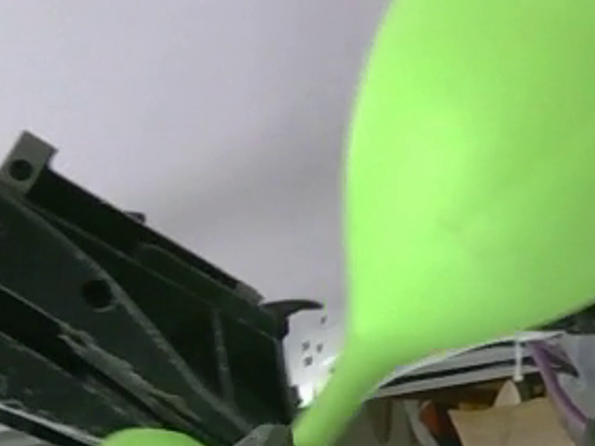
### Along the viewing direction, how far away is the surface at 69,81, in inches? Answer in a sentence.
The distance between the lens and the surface at 69,81 is 29.4 in.

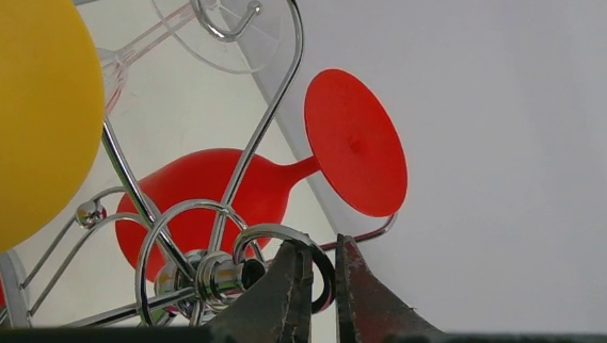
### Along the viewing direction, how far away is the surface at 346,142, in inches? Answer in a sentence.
The distance between the lens and the surface at 346,142 is 7.9 in.

